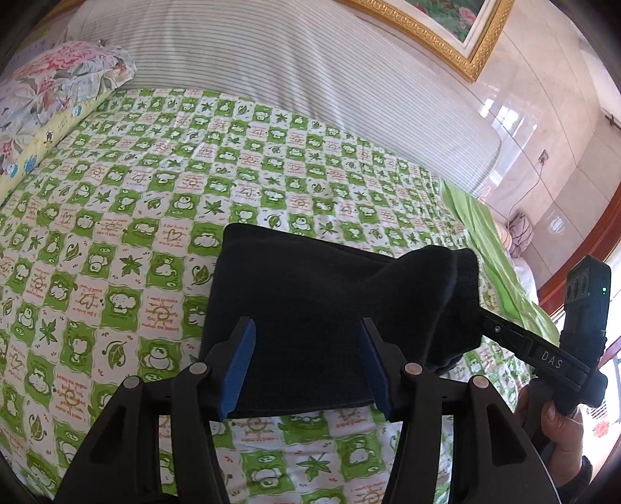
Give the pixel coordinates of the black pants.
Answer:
(311,310)

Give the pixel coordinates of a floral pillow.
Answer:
(58, 85)

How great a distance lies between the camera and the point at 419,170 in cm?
57.5

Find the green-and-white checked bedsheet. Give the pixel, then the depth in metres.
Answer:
[136,201], 0.242 metres

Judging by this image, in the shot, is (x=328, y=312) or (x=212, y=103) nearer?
(x=328, y=312)

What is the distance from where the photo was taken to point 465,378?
0.224m

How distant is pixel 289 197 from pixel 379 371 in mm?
317

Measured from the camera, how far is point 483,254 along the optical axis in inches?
19.04

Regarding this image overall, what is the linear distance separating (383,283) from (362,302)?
0.023 m

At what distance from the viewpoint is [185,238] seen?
0.244m

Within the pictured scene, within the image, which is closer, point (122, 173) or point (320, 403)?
point (320, 403)

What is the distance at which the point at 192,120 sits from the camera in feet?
1.234

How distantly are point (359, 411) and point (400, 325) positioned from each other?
0.304 ft

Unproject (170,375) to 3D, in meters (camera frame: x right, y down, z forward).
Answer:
(-0.110, 0.093, 0.156)

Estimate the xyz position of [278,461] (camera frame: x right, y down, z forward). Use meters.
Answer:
(-0.022, 0.161, 0.141)

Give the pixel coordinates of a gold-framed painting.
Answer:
[447,27]

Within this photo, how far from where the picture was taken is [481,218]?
0.629m

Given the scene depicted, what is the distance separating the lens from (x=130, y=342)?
154mm

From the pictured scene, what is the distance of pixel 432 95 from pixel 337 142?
356 millimetres

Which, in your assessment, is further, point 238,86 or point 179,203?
point 238,86

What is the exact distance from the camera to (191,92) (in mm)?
378
